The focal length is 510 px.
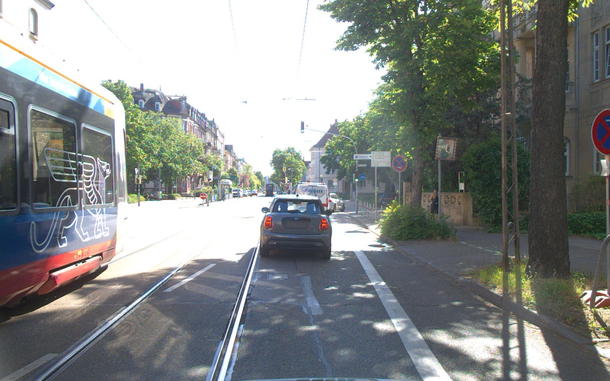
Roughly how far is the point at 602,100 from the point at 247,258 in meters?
18.8

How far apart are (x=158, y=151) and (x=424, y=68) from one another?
2293 inches

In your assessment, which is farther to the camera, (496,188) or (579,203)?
(579,203)

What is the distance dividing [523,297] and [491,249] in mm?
6803

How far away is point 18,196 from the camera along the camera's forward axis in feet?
20.0

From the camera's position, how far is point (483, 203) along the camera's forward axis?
63.8 ft

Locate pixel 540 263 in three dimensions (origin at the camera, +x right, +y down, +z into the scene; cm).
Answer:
(372, 117, 829)

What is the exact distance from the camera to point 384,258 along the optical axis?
12.6 metres

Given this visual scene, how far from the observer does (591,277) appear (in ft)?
26.4

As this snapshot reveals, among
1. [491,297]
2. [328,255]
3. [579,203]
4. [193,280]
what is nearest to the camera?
[491,297]

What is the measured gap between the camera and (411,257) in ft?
43.9

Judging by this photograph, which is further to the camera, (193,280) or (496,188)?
(496,188)

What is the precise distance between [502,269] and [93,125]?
746 cm

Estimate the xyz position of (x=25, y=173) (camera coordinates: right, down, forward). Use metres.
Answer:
(-3.44, -0.16, 6.19)

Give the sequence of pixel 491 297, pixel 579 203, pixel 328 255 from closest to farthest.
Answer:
pixel 491 297 < pixel 328 255 < pixel 579 203

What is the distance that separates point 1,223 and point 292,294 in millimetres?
3940

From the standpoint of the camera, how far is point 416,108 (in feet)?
56.2

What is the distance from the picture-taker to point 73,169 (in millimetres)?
7439

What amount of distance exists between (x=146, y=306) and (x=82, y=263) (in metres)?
1.69

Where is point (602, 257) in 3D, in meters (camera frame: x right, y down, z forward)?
(6.70, 1.52, 11.74)

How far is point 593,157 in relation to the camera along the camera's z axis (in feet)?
77.0

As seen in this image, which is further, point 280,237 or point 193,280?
point 280,237

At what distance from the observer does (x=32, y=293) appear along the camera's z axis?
22.1 feet
